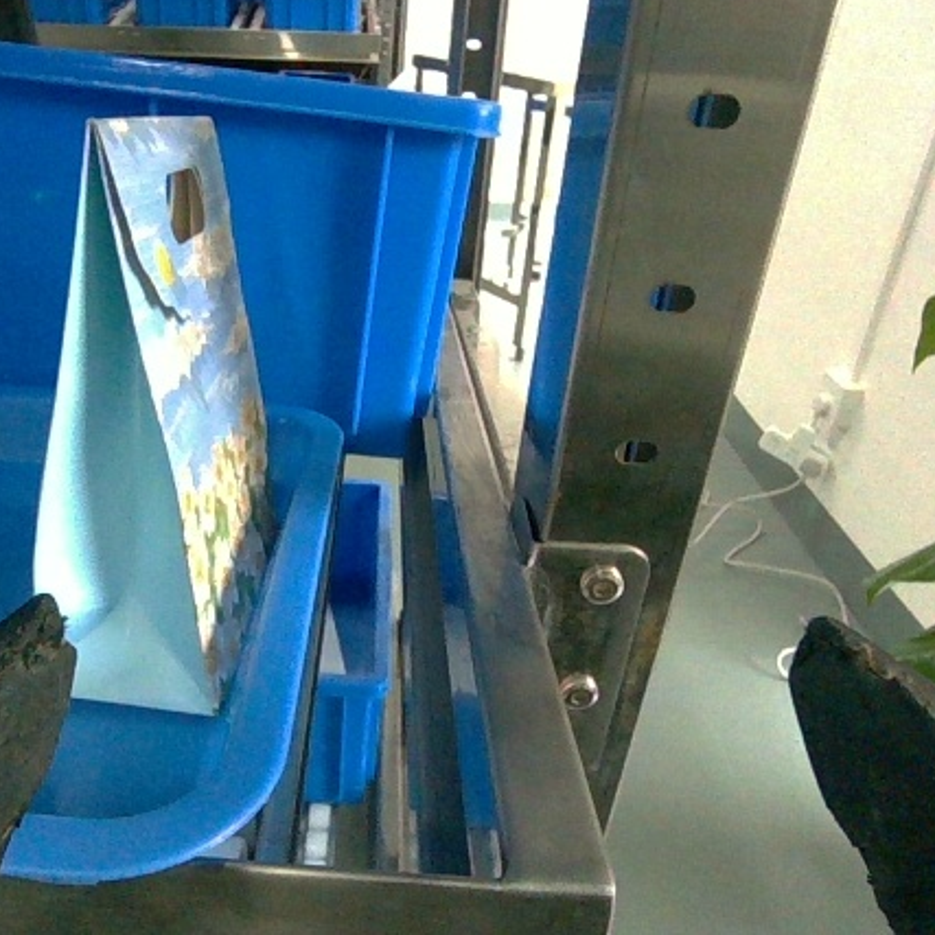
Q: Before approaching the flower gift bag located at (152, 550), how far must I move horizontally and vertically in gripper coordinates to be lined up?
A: 6.6cm to the left; 7.7cm down
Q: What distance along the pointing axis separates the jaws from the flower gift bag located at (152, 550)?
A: about 11.1cm
